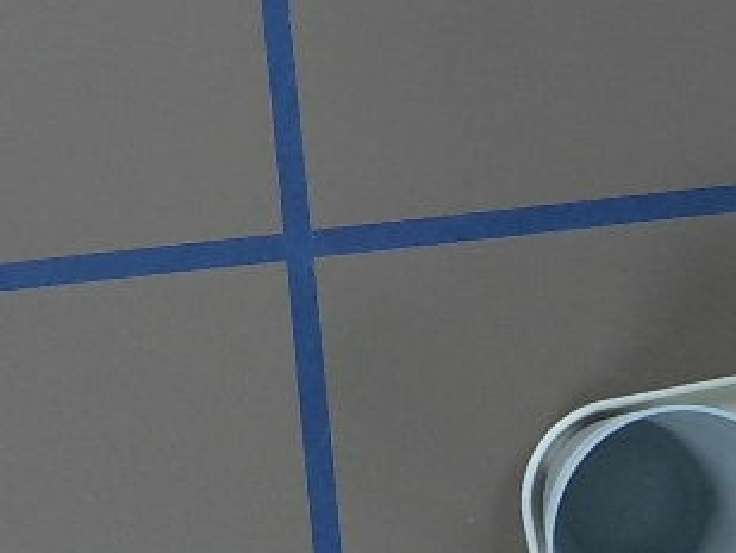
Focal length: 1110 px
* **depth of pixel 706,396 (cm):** 39.0
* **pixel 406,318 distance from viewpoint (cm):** 39.6
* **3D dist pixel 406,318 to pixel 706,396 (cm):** 10.9
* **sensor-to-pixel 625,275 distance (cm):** 39.6
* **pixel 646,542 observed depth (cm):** 38.7
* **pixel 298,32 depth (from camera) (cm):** 40.3
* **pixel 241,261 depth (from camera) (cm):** 39.8
